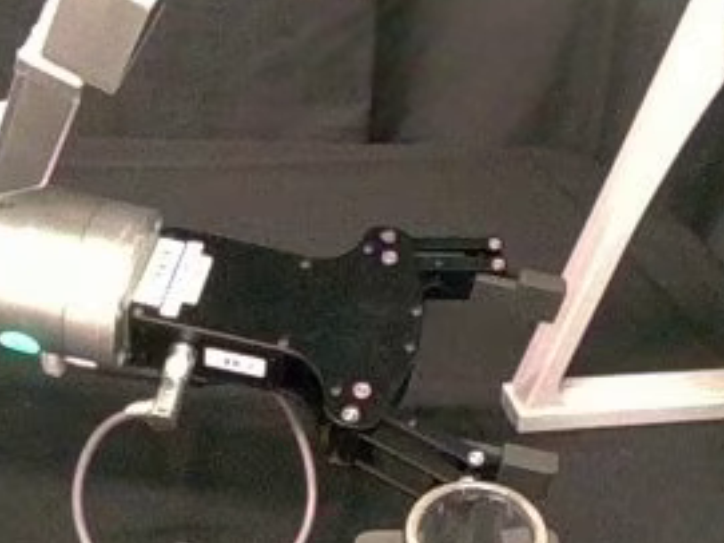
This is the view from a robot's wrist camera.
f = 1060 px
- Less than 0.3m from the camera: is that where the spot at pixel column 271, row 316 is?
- no
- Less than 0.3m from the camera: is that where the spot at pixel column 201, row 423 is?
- no
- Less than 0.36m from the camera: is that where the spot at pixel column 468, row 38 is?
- no
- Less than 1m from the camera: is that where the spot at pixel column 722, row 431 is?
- yes
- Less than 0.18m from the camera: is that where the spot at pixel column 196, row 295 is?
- no
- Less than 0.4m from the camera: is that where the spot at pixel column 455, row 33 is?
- no
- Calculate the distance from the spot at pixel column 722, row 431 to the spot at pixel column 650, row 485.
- About 0.066m, straight-line.
